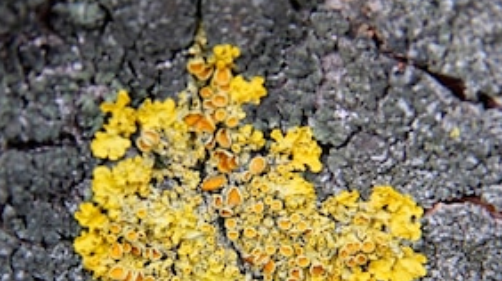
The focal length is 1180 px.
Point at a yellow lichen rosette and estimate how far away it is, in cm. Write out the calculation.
Pixel: (223, 237)
Endpoints: (80, 208), (419, 276)
Size in pixels = √((419 − 80)² + (276 − 208)²) = 346 px
Physical size ≈ 3.8 cm
Depth = focal length × physical size ÷ size in pixels = 1180 × 3.8 ÷ 346 = 13.0 cm
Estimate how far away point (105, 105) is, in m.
0.129
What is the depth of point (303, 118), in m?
0.130
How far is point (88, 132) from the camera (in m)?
0.129
